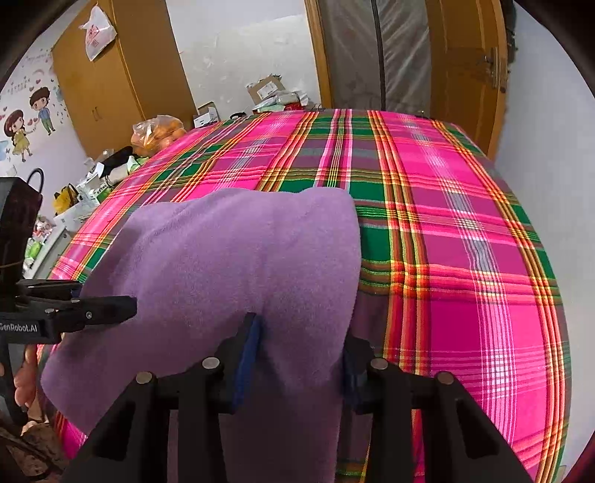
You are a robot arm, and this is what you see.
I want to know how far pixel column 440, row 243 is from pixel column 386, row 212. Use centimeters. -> Approximately 6 cm.
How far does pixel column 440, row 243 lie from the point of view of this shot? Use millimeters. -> Looks like 160 mm.
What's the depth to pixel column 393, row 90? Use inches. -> About 49 in.
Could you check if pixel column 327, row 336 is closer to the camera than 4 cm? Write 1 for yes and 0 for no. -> 0
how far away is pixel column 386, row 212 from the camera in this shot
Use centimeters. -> That's 19 cm.
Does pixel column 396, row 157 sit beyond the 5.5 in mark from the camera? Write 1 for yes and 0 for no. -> 1
